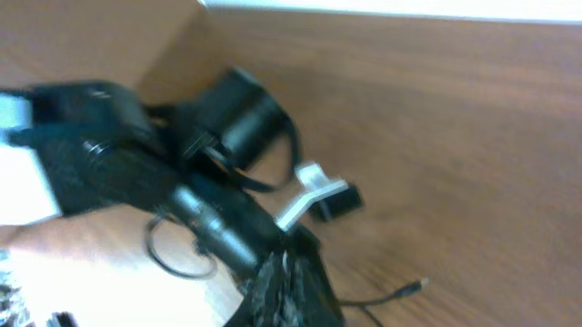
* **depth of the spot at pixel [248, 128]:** 9 inches
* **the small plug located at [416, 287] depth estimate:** 12 inches
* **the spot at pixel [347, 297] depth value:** 13 inches
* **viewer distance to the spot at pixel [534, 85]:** 14 inches
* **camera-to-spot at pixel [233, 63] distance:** 26 inches
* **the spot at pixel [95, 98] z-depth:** 7 inches
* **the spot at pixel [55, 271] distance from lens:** 23 inches
